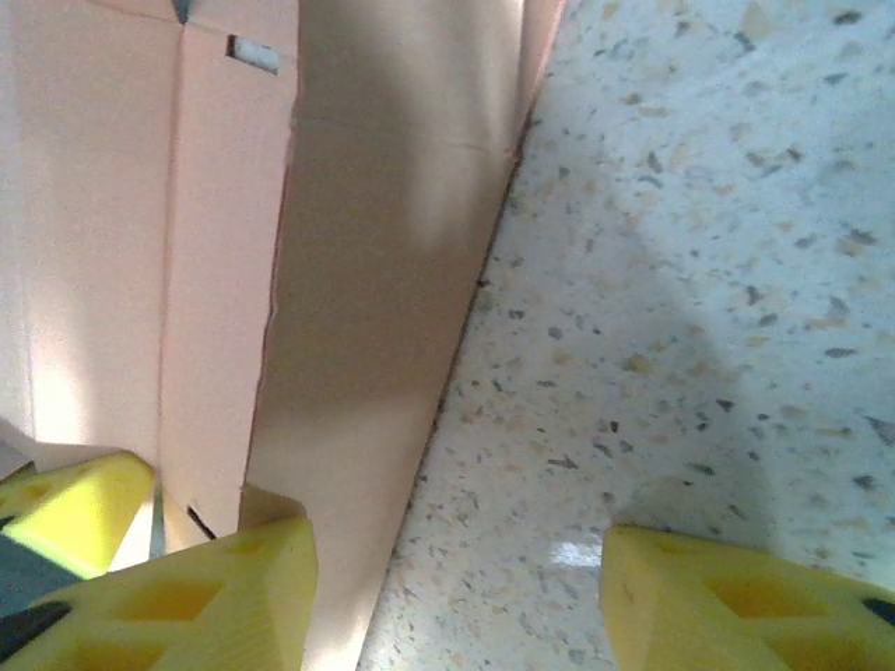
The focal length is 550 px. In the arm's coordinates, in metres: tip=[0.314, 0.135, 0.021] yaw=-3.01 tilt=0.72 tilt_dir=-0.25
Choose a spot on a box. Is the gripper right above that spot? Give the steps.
Box: at (297, 371)
Going straight down, the gripper lands at: (506, 509)
Offset right in the image ≈ -0.015 m
Offset up in the image ≈ 0.032 m
Image right, in the arm's axes = (cos(yaw), sin(yaw)) = (cos(-3.01), sin(-3.01)) = (-0.991, -0.131)
Image up, in the arm's axes = (-sin(yaw), cos(yaw)) = (0.131, -0.991)
Move = offset right × image right + offset up × image up = -0.015 × (-0.991, -0.131) + 0.032 × (0.131, -0.991) = (0.019, -0.030) m
Goal = tip + move = (0.314, 0.135) + (0.019, -0.030) = (0.333, 0.105) m
Distance to move = √(0.019² + (-0.030)²) = 0.036 m
Lined up (within 0.02 m)? 0.036 ≥ 0.02, so no
